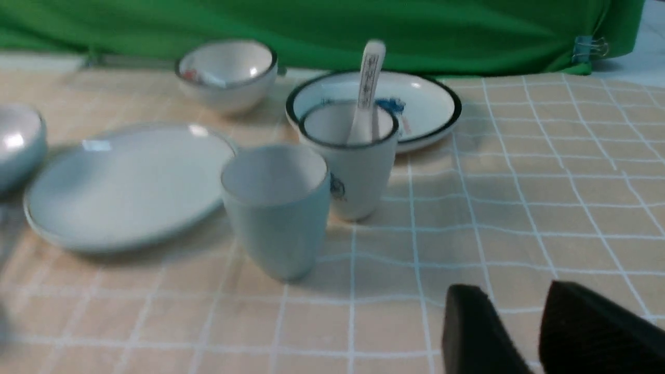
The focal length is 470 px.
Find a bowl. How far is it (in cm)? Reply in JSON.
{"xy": [225, 70], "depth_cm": 56.4}
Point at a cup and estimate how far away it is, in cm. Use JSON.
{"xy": [276, 177], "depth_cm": 34.7}
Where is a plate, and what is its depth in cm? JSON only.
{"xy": [423, 103], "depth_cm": 54.5}
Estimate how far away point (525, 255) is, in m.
0.353
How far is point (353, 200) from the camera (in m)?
0.369
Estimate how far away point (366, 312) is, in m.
0.314
